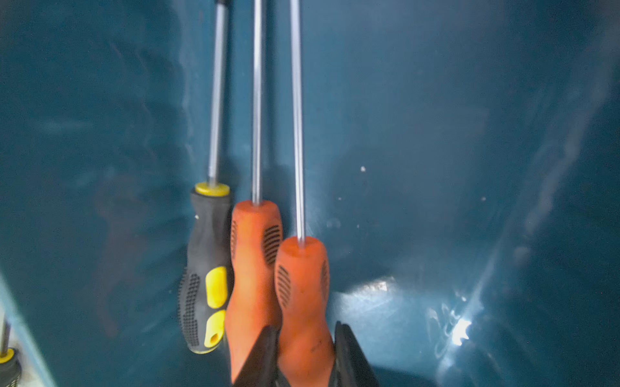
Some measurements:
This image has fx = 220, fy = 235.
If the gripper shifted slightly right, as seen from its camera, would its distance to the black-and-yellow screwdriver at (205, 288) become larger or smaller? larger
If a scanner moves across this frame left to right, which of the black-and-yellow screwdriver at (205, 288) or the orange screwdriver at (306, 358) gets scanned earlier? the black-and-yellow screwdriver
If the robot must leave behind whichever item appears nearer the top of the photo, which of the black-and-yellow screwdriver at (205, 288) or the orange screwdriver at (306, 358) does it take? the orange screwdriver
